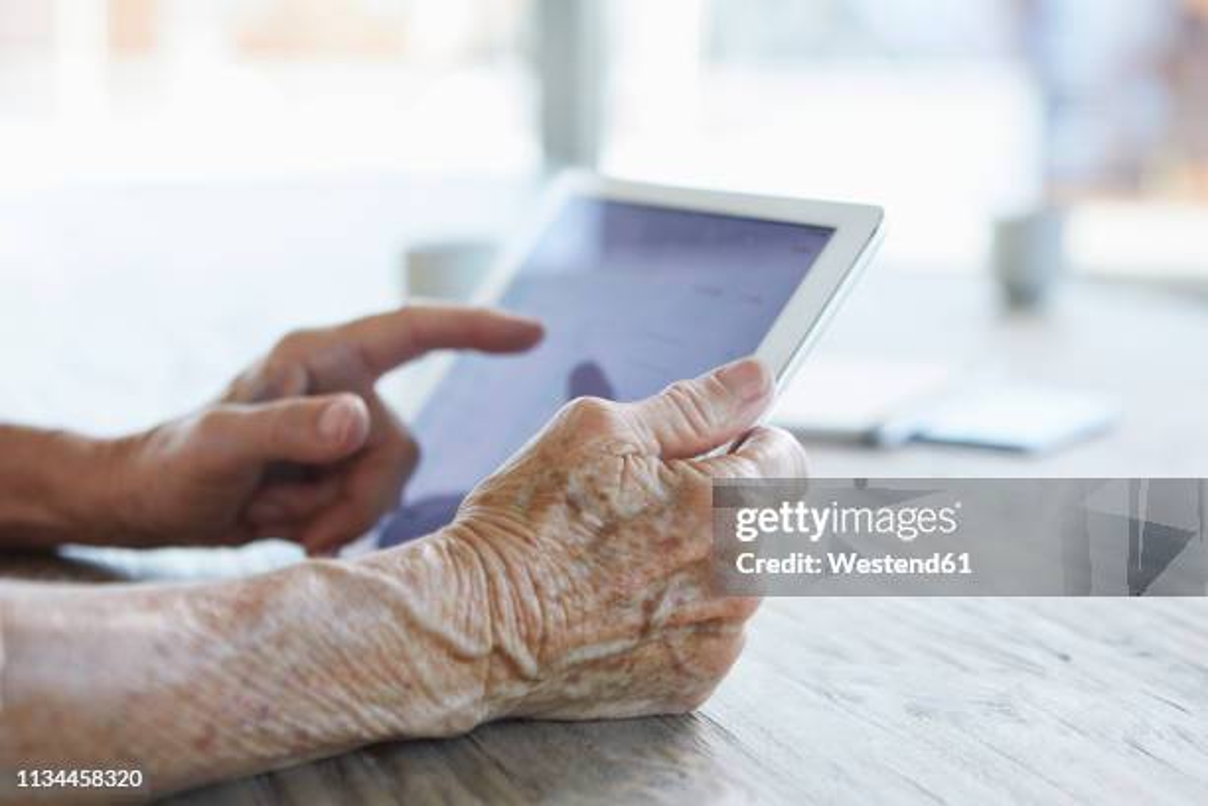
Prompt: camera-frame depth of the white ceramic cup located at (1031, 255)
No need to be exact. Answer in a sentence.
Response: The camera sees the white ceramic cup located at (1031, 255) at a depth of 65 inches.

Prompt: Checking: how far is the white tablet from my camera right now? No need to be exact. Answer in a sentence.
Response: The distance from the camera to the white tablet is 38 inches.

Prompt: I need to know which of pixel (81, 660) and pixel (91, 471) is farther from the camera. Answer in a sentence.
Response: Between pixel (81, 660) and pixel (91, 471), the more distant from the lens is pixel (91, 471).

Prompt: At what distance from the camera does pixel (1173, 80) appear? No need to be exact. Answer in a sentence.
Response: Pixel (1173, 80) sits 74 inches from the camera.

